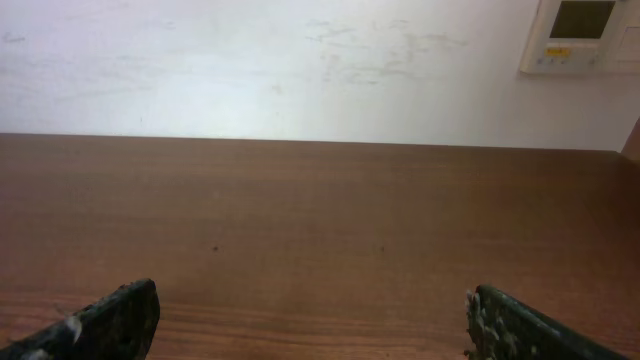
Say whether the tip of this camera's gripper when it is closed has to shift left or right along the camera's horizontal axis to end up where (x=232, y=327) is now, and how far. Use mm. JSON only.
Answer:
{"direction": "left", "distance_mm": 72}

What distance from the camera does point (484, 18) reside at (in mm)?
516

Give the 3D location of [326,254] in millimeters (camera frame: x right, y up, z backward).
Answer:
(10, -82, -355)

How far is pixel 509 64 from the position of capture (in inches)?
21.62

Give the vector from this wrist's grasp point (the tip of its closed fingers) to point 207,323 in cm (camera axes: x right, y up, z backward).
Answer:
(-9.4, -8.9, -18.3)

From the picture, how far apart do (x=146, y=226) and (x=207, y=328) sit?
0.178 metres

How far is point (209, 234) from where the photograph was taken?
14.98 inches

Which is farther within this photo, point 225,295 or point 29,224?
point 29,224

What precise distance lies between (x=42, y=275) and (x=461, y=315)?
0.405 m

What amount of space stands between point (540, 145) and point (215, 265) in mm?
624

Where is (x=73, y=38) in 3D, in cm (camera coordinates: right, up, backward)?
(-41.6, 24.0, -54.8)

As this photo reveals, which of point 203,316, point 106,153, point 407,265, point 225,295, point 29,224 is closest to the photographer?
point 203,316

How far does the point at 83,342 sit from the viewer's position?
0.065 meters

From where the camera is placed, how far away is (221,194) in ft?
1.494

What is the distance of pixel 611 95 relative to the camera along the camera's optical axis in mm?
568

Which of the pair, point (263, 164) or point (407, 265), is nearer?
point (407, 265)

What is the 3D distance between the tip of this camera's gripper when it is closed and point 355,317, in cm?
21.3

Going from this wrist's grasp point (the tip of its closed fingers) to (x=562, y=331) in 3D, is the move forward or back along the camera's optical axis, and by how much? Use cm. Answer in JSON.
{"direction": "back", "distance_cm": 3.0}

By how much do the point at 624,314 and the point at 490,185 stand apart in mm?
230

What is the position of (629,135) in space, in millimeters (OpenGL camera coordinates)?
(584, 82, -602)

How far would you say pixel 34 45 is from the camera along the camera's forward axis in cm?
55.5

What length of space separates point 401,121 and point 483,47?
178mm

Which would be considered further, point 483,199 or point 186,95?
point 186,95

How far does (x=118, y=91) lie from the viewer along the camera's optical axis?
0.591m

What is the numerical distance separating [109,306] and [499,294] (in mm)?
95

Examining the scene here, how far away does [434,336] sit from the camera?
271 millimetres

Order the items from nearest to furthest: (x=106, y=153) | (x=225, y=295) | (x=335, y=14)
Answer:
(x=225, y=295)
(x=335, y=14)
(x=106, y=153)
